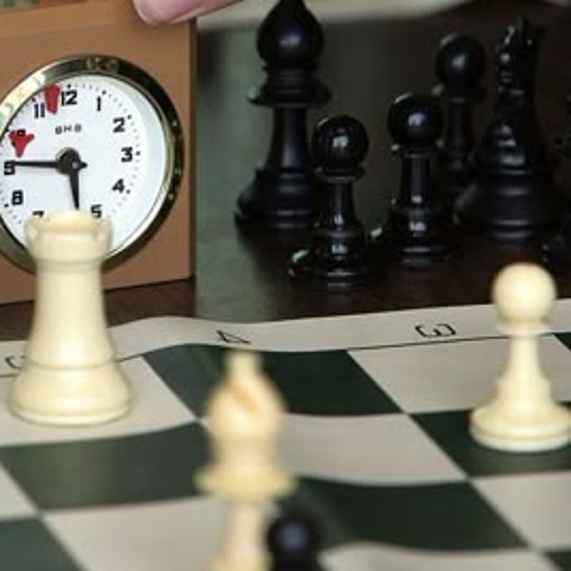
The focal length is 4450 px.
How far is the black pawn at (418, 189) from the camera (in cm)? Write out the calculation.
Edge pixels: (417, 93), (416, 265)
Real size ≈ 10.9 cm
Size in the image = sqrt((417 - 416)^2 + (265 - 93)^2) = 172 px
Depth = focal length * real size / size in the image = 4450 * 10.9 / 172 = 282.0 cm
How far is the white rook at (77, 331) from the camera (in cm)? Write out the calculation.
Edge pixels: (70, 210), (70, 426)
Real size ≈ 11.8 cm
Size in the image = 426 - 210 = 216 px
Depth = focal length * real size / size in the image = 4450 * 11.8 / 216 = 243.1 cm
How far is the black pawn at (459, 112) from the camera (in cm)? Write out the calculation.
Edge pixels: (455, 33), (455, 202)
Real size ≈ 11.4 cm
Size in the image = 202 - 33 = 169 px
Depth = focal length * real size / size in the image = 4450 * 11.4 / 169 = 300.2 cm
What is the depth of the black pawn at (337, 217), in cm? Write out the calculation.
Edge pixels: (357, 119), (324, 286)
Real size ≈ 10.5 cm
Size in the image = sqrt((357 - 324)^2 + (286 - 119)^2) = 170 px
Depth = focal length * real size / size in the image = 4450 * 10.5 / 170 = 274.9 cm
